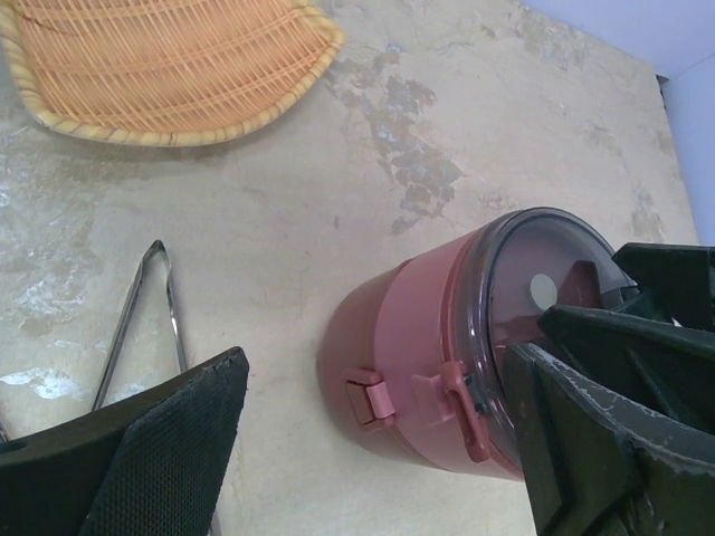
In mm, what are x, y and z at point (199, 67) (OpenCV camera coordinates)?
(-116, -148, 368)

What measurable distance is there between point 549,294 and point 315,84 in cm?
28.2

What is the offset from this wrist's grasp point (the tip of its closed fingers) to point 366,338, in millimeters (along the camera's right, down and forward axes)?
(-2, 18, 146)

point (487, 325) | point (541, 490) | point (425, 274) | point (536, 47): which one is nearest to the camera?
point (541, 490)

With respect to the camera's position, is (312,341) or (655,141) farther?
(655,141)

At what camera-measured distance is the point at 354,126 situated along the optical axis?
43.7cm

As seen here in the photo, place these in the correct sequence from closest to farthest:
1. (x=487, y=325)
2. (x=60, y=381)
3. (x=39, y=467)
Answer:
(x=39, y=467) → (x=487, y=325) → (x=60, y=381)

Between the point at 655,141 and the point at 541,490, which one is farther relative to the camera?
the point at 655,141

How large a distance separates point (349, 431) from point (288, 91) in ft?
0.86

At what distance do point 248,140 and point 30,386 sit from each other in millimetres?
216

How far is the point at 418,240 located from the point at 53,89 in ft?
0.93

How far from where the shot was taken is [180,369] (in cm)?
32.1

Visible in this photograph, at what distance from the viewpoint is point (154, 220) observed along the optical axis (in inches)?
13.32

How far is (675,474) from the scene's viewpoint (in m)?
0.06

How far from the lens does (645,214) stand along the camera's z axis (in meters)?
0.65

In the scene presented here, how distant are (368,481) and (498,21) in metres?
0.54

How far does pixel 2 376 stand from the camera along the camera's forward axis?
0.28 meters

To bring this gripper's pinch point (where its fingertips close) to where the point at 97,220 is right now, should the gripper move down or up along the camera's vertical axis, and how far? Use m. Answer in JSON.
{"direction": "up", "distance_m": 0.055}

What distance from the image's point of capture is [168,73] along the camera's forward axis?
0.36 metres

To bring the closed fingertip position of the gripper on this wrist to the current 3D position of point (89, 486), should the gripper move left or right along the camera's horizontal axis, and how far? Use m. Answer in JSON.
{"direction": "left", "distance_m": 0.046}

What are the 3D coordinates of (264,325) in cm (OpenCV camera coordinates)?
(-6.6, 4.1, 35.5)

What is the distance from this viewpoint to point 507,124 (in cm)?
54.4

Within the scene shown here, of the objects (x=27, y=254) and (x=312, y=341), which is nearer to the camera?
(x=27, y=254)

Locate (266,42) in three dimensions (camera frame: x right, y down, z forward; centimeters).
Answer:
(-7.2, -18.0, 39.3)

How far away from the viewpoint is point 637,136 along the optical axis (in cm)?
68.9

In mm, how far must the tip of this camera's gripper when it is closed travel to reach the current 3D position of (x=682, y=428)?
84

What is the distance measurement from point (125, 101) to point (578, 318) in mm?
308
